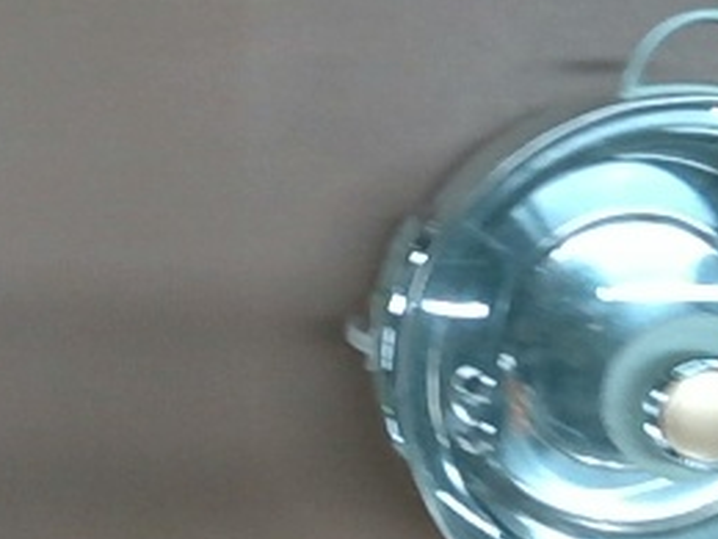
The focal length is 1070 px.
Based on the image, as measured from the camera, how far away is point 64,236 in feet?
1.94

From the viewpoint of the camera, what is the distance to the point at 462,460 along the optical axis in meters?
0.48

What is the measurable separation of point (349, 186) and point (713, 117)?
201 millimetres

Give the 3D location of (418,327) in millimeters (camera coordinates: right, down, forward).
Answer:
(26, 26, 474)

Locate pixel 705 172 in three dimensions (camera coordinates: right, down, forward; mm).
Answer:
(163, -45, 509)

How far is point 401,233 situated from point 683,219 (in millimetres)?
143

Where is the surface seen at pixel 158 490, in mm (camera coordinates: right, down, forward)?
(-115, 128, 607)

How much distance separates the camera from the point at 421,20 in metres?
0.57

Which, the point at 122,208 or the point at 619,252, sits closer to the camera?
the point at 619,252

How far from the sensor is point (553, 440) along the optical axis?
0.53 meters

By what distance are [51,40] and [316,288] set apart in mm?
192

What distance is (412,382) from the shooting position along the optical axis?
0.47 meters

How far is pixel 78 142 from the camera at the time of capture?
1.924 ft

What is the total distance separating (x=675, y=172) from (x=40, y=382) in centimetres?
36.0

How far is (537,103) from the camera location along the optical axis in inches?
22.57

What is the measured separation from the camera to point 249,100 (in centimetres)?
58.0

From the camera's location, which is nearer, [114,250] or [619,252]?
[619,252]

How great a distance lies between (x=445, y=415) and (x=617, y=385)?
85 mm

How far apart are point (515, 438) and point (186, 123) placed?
0.790ft

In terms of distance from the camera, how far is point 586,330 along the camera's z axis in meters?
0.52
